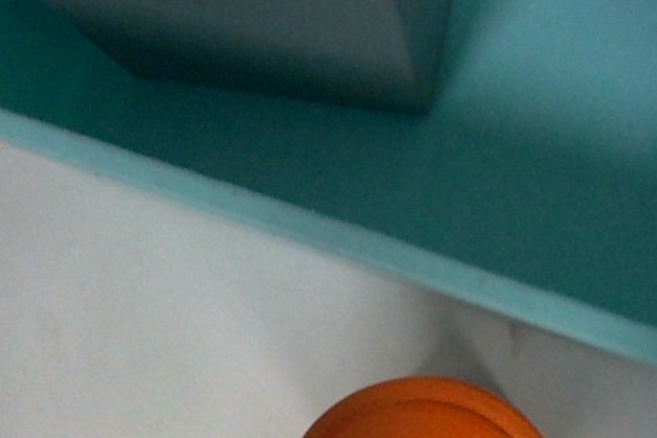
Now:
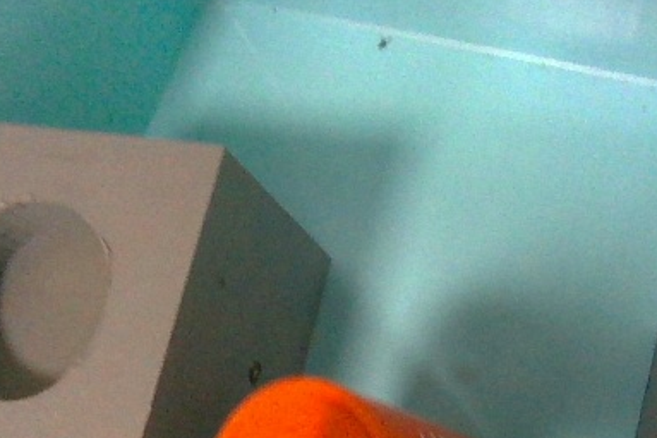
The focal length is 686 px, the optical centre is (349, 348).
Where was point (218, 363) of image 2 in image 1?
out of view
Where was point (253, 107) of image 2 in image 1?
out of view
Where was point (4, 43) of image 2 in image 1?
out of view
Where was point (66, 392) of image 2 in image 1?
out of view
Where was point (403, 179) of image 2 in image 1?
out of view
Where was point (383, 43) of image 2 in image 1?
out of view
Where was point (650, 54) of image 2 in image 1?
out of view
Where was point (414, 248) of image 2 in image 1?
out of view
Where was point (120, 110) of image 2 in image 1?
out of view
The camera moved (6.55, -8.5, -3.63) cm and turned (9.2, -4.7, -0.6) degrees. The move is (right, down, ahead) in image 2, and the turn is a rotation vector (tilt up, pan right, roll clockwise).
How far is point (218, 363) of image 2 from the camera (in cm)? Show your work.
Match in image 1: out of view, so can't triangulate
Estimated depth ≈ 17.8 cm
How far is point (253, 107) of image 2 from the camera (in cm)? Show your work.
Match in image 1: out of view, so can't triangulate
Estimated depth ≈ 26.0 cm
